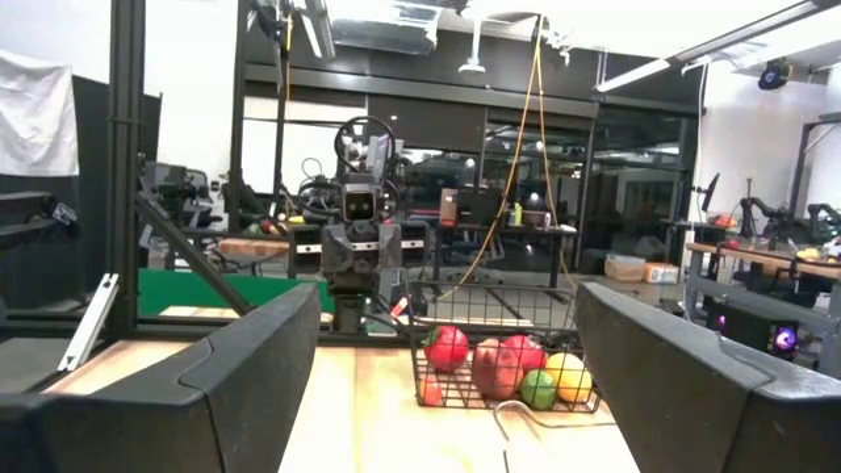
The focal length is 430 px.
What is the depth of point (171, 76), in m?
3.612
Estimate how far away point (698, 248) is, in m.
3.435
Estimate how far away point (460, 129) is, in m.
4.730
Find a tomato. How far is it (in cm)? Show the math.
Location: (444, 350)
Endpoints: (435, 368), (458, 328)
Size in pixels = √((458 − 435)² + (368 − 328)²) = 46 px
Real size ≈ 6.9 cm
Depth = focal length × real size / size in pixels = 430 × 6.9 / 46 = 64.5 cm
